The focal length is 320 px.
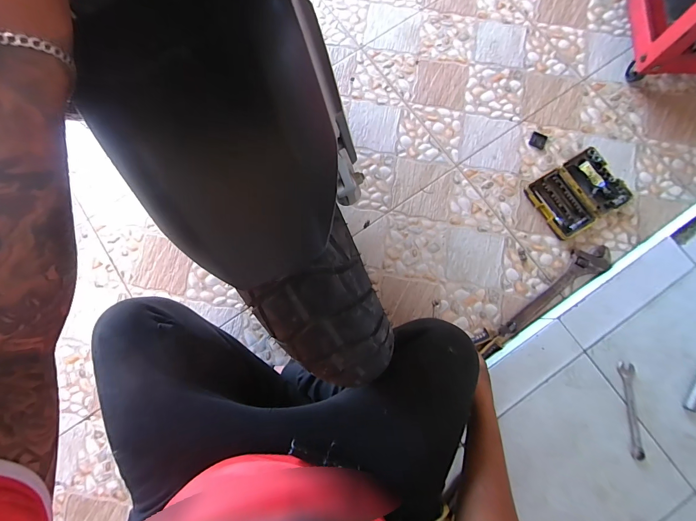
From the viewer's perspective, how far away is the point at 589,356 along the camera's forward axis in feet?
2.05

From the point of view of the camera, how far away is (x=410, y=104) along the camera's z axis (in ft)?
2.67

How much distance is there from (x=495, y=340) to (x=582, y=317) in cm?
16.7

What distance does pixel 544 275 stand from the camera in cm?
73.2

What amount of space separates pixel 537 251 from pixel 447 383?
43.8 cm

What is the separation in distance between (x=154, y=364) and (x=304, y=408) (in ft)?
0.73

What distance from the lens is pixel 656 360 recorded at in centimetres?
62.2

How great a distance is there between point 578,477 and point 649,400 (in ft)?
0.68

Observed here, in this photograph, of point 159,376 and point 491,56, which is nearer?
point 159,376

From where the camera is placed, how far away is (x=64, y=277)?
23.9cm

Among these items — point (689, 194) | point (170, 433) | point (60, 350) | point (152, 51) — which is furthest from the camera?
point (689, 194)

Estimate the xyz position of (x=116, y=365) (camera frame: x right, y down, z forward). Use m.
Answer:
(-0.327, 0.149, 0.452)

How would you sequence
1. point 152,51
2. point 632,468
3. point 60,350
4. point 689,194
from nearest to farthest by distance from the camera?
point 152,51
point 632,468
point 60,350
point 689,194

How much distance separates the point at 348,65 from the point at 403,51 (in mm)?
152

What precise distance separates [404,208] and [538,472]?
583 millimetres

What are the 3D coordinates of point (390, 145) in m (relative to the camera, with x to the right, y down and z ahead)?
(0.105, -0.284, 0.792)

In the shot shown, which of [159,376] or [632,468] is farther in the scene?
[632,468]

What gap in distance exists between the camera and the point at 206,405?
462 millimetres

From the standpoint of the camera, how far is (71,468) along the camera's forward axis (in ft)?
2.22

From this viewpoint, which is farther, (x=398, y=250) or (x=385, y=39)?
(x=385, y=39)

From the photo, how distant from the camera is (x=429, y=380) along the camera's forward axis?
1.566 feet

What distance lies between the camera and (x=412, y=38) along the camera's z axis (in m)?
0.85

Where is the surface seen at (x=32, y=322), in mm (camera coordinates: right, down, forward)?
(-219, 43, 222)
